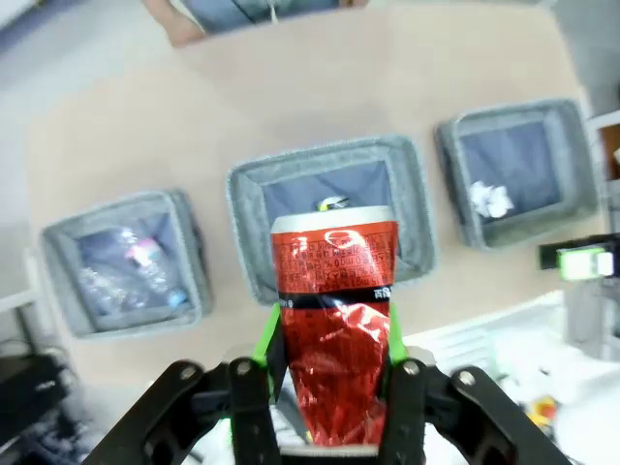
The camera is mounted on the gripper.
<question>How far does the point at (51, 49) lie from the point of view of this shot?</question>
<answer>Approximately 137.8 centimeters.</answer>
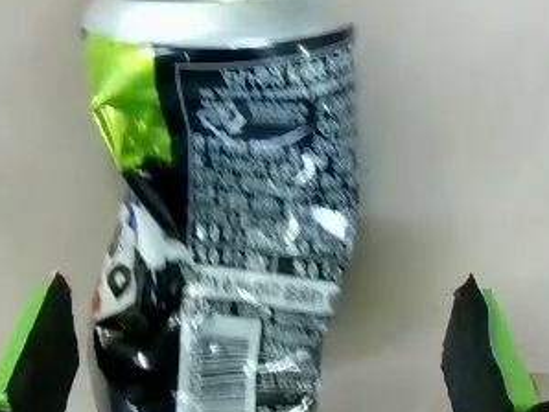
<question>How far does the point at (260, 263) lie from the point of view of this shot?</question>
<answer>Approximately 12.5 centimeters.</answer>
